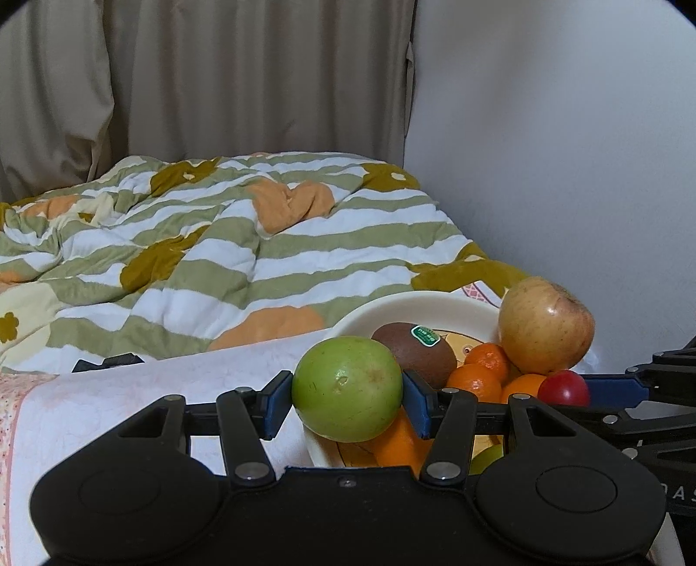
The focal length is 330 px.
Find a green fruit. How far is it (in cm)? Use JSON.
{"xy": [347, 389], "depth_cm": 12.5}
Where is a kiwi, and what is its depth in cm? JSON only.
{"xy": [413, 353], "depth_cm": 19.9}
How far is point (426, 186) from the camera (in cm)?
110.1
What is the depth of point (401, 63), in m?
0.934
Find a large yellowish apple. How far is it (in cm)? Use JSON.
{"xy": [546, 324], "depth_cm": 17.3}
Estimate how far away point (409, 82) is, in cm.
97.6
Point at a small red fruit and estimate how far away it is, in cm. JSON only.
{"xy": [564, 387], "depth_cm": 13.2}
